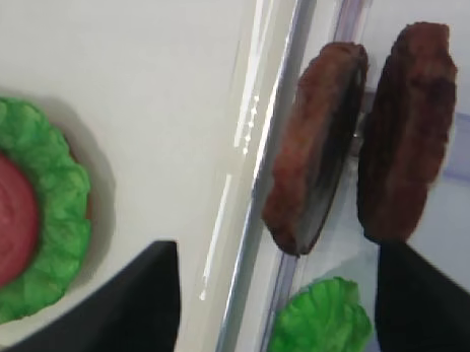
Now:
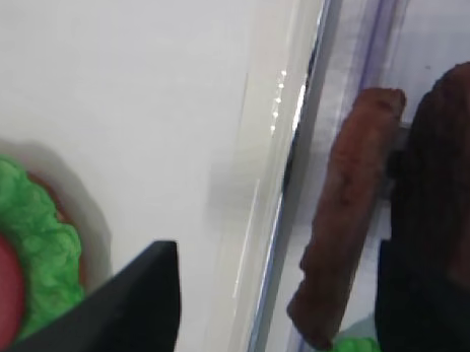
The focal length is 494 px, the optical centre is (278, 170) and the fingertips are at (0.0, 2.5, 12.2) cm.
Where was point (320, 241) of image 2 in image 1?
[286, 149]
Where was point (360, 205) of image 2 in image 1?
[319, 117]
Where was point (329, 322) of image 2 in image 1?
[293, 219]
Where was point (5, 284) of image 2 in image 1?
[22, 213]
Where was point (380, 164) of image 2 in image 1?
[336, 88]
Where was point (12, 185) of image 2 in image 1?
[33, 127]
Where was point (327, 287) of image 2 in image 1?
[291, 186]
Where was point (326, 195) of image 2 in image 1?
[292, 113]
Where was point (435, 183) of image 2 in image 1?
[387, 120]
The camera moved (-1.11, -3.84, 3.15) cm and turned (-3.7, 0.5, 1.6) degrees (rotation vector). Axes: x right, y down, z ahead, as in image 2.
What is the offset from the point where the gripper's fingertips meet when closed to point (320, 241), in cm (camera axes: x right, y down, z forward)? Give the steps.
Same point in image 1: (286, 149)
Lens distortion: small
Without the rotation = (286, 149) rotated by (3.7, -0.5, -1.6) degrees = (281, 117)
Parallax in y = 117 - 241 = -124 px
Pixels from centre = 117 - 170 = -53 px
Depth = (focal length * move down - pixels from centre * move ahead) / parallax = (494 * (-3.84) - (-53) * 3.15) / (-124) = (-1896.96 - (-166.95)) / (-124) = -1730.01 / (-124) = 14.0 cm
Right of the camera = (x - centre x) * depth / focal length = (320 - 278) * 14.0 / 494 = 1.2 cm
Down from the camera = (y - centre y) * depth / focal length = (241 - 170) * 14.0 / 494 = 2.0 cm
Offset = (right, down, depth) - fingertips = (1.2, 2.0, 14.0) - (0.0, 2.5, 12.2) = (1.2, -0.5, 1.8) cm
Would the fingertips close on that exact spot? no
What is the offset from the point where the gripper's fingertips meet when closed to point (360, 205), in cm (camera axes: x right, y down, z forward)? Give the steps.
Same point in image 1: (319, 117)
Lens distortion: small
Without the rotation = (319, 117) rotated by (3.7, -0.5, -1.6) degrees = (313, 83)
Parallax in y = 83 - 205 = -122 px
Pixels from centre = 83 - 170 = -87 px
Depth = (focal length * move down - pixels from centre * move ahead) / parallax = (494 * (-3.84) - (-87) * 3.15) / (-122) = (-1896.96 - (-274.05)) / (-122) = -1622.91 / (-122) = 13.3 cm
Right of the camera = (x - centre x) * depth / focal length = (360 - 278) * 13.3 / 494 = 2.2 cm
Down from the camera = (y - centre y) * depth / focal length = (205 - 170) * 13.3 / 494 = 0.9 cm
Offset = (right, down, depth) - fingertips = (2.2, 0.9, 13.3) - (0.0, 2.5, 12.2) = (2.2, -1.6, 1.1) cm
Would the fingertips close on that exact spot? no
